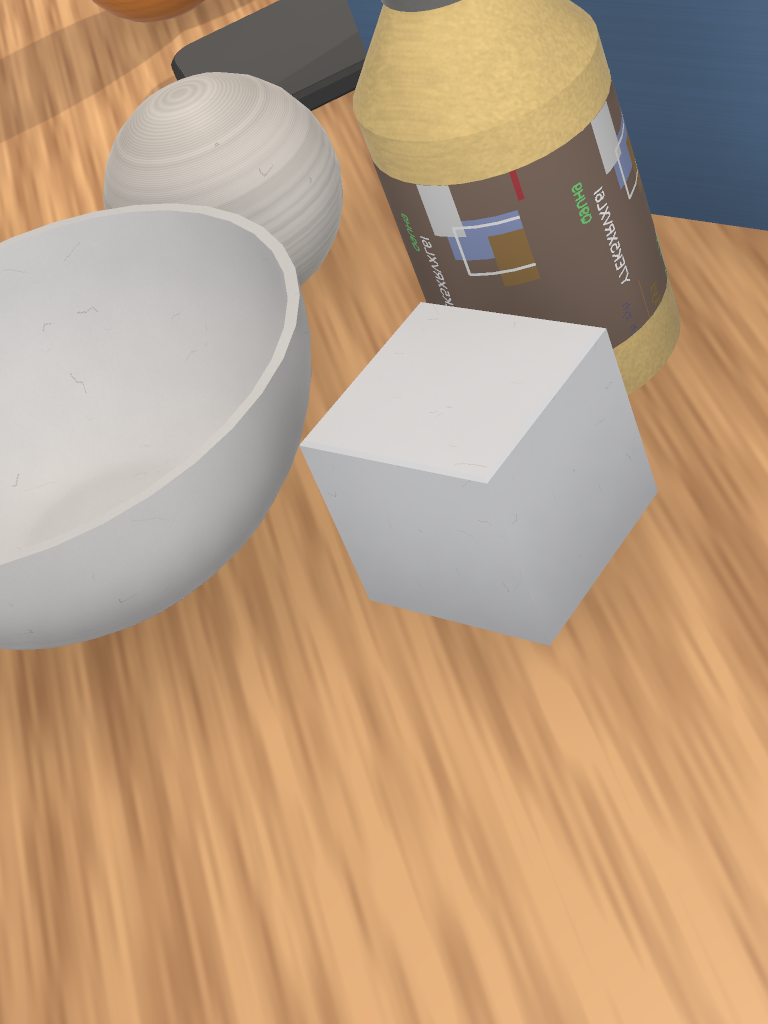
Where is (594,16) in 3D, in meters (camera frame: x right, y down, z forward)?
(0.053, -0.126, 0.526)

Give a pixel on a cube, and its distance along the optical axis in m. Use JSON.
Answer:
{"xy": [484, 468], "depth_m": 0.425}

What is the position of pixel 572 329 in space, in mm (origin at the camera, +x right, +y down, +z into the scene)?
(41, -40, 451)

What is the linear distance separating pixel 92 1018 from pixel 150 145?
0.240m

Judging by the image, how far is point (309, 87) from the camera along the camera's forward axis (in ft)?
2.179

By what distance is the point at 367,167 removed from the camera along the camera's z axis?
63.1cm

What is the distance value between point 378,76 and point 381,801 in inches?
6.43

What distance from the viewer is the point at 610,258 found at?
48.8 centimetres

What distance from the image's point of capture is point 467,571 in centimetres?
45.0

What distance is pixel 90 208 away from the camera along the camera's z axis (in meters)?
0.668

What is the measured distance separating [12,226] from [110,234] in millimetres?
142

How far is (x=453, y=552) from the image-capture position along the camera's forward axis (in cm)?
44.8

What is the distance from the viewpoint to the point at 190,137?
1.795 ft

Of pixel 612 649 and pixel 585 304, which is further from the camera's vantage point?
pixel 585 304

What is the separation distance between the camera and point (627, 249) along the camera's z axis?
19.33 inches

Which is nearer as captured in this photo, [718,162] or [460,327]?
[460,327]

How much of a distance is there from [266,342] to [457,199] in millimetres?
78
